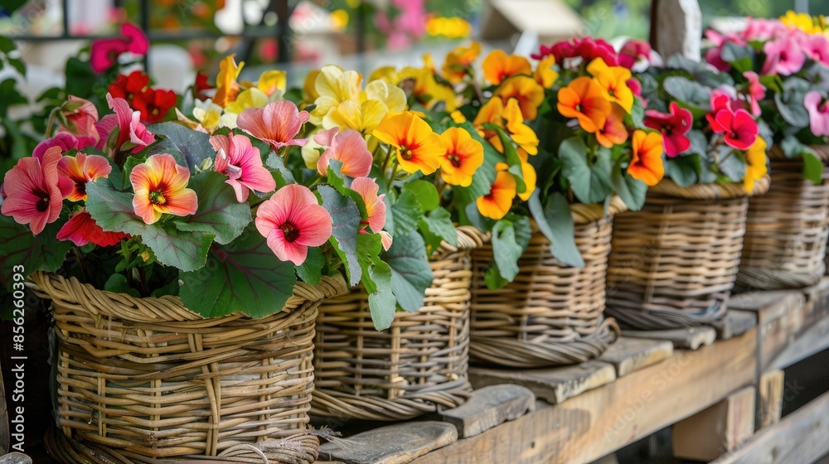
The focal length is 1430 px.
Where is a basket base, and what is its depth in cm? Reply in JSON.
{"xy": [542, 350], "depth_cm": 174.4}
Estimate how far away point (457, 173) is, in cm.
148.8
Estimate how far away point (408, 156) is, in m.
1.44
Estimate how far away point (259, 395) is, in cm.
138.4
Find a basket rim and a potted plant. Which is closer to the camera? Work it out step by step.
Basket rim: at (174, 303), depth ≈ 131.7 cm
Potted plant: at (689, 202), depth ≈ 192.9 cm
Compare the depths: 131.7 < 192.9
Answer: basket rim
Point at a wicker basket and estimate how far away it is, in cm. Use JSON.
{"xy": [399, 350], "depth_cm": 153.9}
